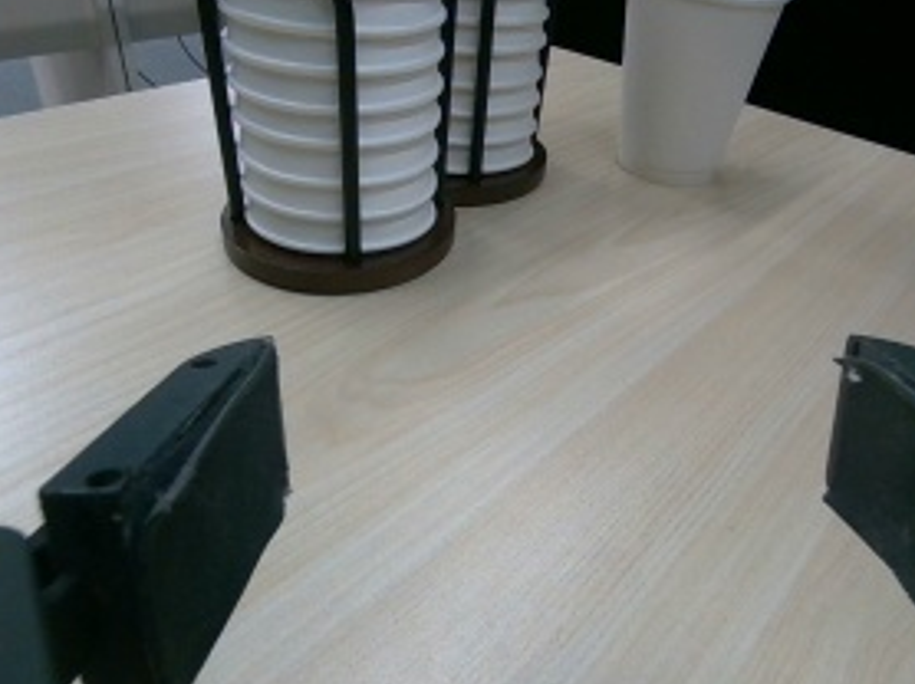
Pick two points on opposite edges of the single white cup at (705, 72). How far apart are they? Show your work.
True size: about 7.2 cm
Endpoints: (622, 68), (756, 75)
Size in pixels = sqrt((756 - 622)^2 + (75 - 68)^2) = 134 px
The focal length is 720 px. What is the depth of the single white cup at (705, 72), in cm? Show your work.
Distance = focal length * true size / size in pixels = 720 * 7.2 / 134 = 38.7 cm
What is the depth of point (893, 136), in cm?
61.0
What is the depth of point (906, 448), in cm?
8.4
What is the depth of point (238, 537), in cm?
8.1
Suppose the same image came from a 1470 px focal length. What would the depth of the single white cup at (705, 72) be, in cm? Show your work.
Distance = focal length * true size / size in pixels = 1470 * 7.2 / 134 = 79.0 cm
